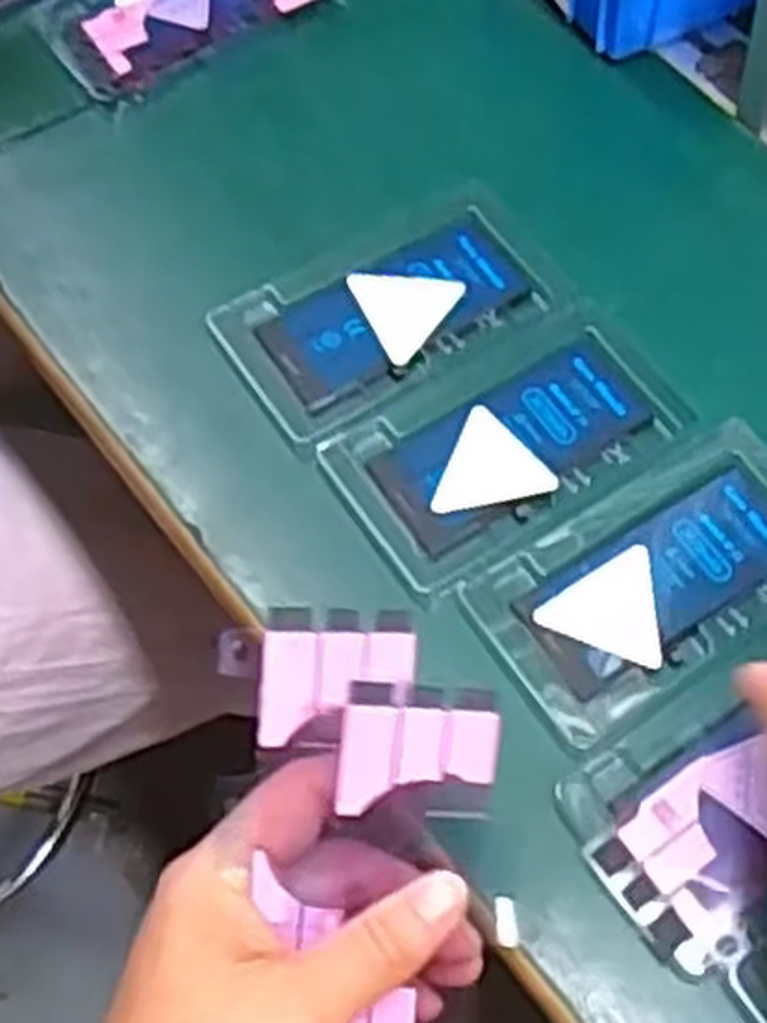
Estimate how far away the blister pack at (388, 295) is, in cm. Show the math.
Edge pixels: (247, 386), (518, 235)
Actual size: about 12.0 cm
Size in the image = sqrt((518 - 247)^2 + (386 - 235)^2) = 310 px
Focal length: about 1290 px
Depth = focal length * actual size / size in the image = 1290 * 12.0 / 310 = 49.9 cm
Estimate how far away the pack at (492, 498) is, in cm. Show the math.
Edge pixels: (361, 527), (647, 360)
Actual size: about 12.2 cm
Size in the image = sqrt((647 - 361)^2 + (527 - 360)^2) = 331 px
Depth = focal length * actual size / size in the image = 1290 * 12.2 / 331 = 47.5 cm
